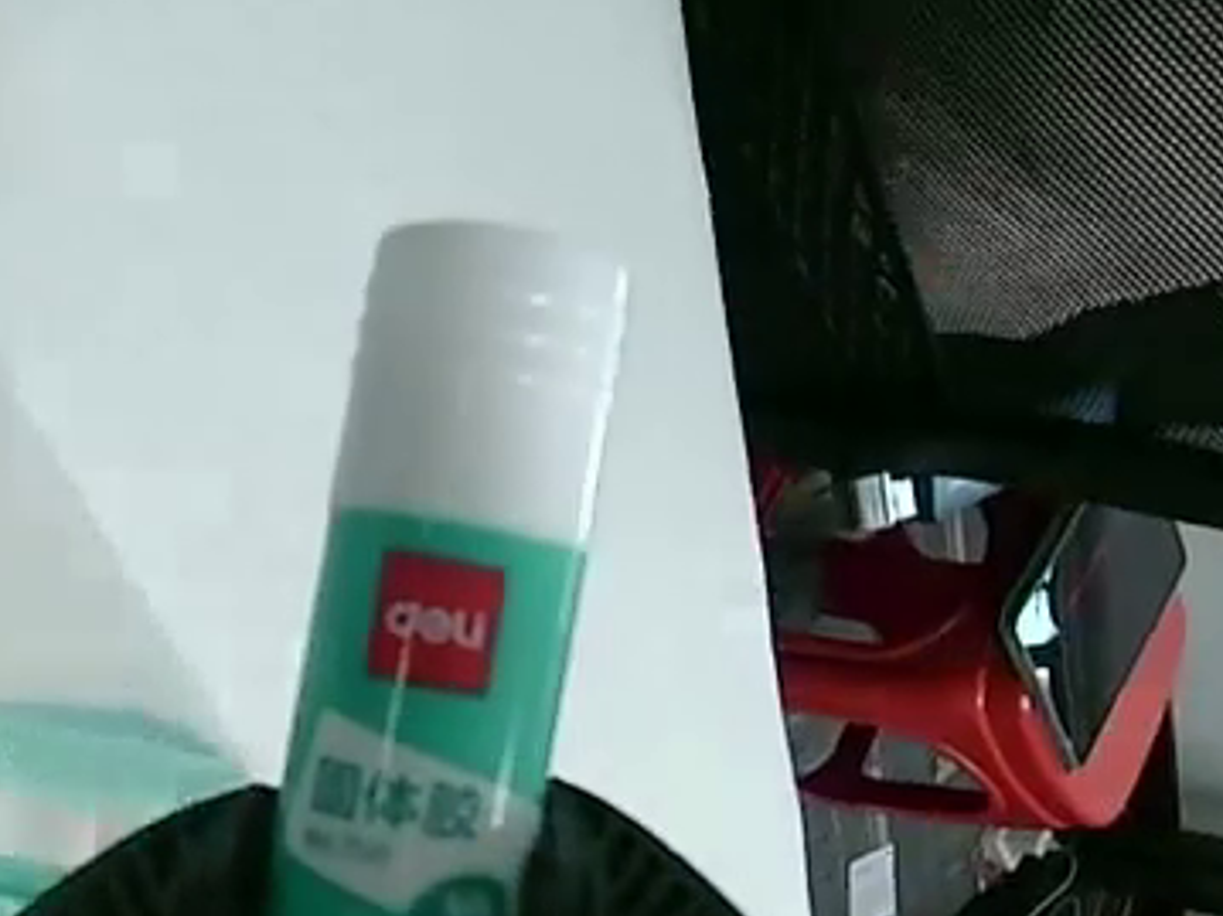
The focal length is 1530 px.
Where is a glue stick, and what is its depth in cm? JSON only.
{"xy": [488, 342], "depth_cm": 13.2}
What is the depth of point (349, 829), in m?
0.128
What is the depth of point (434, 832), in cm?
12.8
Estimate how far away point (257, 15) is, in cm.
39.4
